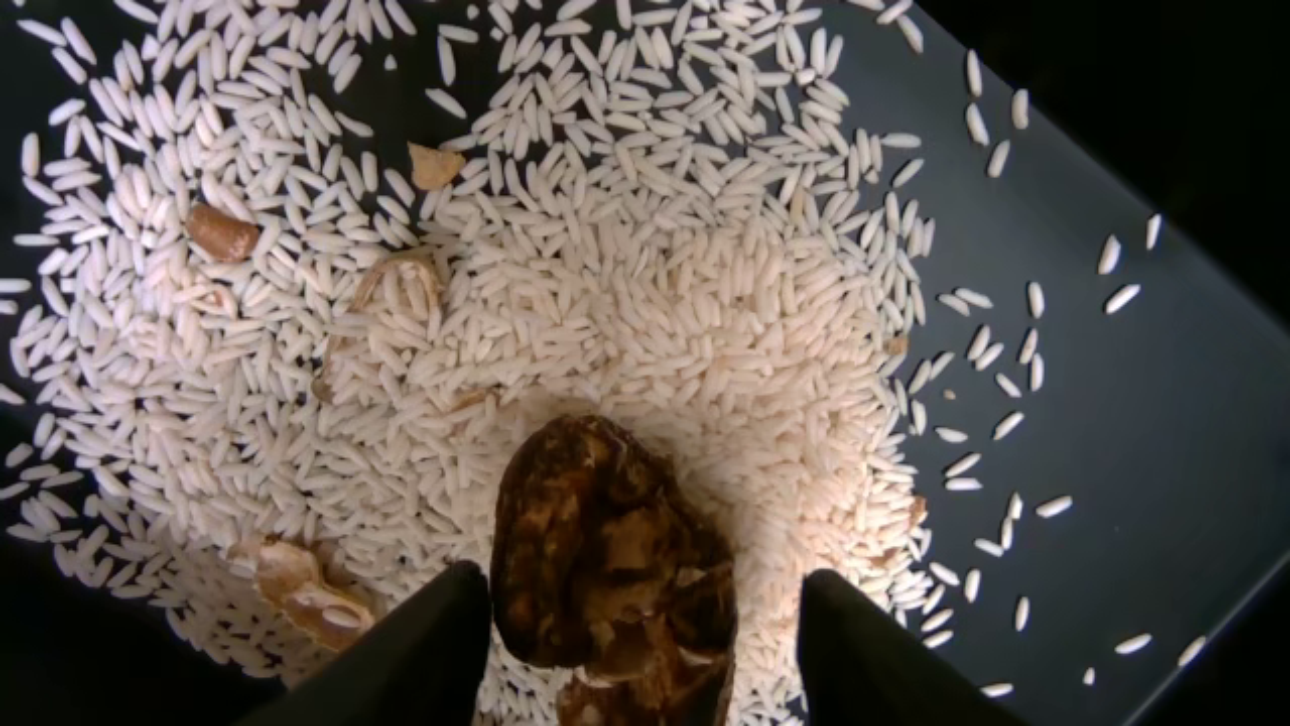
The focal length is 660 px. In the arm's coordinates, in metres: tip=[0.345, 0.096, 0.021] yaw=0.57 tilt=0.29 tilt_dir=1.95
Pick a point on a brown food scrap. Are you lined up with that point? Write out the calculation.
Brown food scrap: at (226, 234)
Where the gripper would land: (640, 595)
Gap right in the picture ≈ -0.066 m
Gap up in the picture ≈ 0.052 m
Picture right, in the arm's axes = (cos(yaw), sin(yaw)) = (cos(0.57), sin(0.57)) = (0.842, 0.540)
Picture up, in the arm's axes = (-sin(yaw), cos(yaw)) = (-0.540, 0.842)
Move = gap right × picture right + gap up × picture up = -0.066 × (0.842, 0.540) + 0.052 × (-0.540, 0.842) = (-0.084, 0.008) m
Goal = tip + move = (0.345, 0.096) + (-0.084, 0.008) = (0.261, 0.104) m
Length of the move = √((-0.084)² + 0.008²) = 0.084 m
Lined up (within 0.02 m)? 0.084 ≥ 0.02, so no
